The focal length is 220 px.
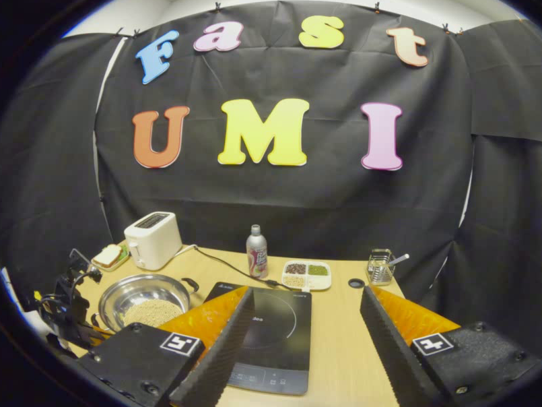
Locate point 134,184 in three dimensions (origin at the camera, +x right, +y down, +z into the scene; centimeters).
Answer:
(-71.5, -10.9, 97.0)

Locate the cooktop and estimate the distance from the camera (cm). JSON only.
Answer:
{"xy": [277, 337], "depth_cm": 39.0}

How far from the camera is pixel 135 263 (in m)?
0.679

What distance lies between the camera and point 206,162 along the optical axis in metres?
0.887

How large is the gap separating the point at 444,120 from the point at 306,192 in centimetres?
70.2

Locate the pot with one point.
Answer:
(115, 297)

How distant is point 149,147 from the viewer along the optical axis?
915 mm

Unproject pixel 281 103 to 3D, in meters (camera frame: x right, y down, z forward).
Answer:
(0.028, -0.450, 0.793)

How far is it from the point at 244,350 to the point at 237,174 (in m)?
0.706

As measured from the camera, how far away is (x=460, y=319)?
0.533 meters

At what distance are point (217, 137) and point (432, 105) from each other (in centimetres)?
92.4

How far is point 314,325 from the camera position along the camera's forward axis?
0.460 metres

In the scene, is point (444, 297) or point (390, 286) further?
point (444, 297)

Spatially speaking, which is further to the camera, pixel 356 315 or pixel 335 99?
pixel 335 99

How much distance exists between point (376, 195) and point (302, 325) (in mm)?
610

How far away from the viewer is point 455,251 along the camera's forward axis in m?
0.699

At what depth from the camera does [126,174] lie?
96.5cm

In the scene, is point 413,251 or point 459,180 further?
point 413,251

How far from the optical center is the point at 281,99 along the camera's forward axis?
31.11 inches
